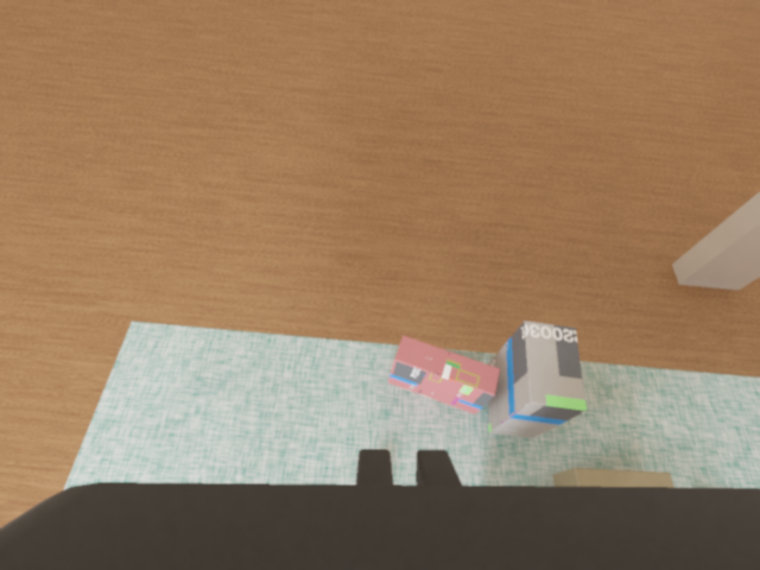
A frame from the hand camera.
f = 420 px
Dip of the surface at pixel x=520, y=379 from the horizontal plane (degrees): 90
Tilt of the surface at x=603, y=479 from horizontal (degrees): 0
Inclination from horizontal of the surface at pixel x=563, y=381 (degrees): 0
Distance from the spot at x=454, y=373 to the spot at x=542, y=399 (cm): 8
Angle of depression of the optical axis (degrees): 59
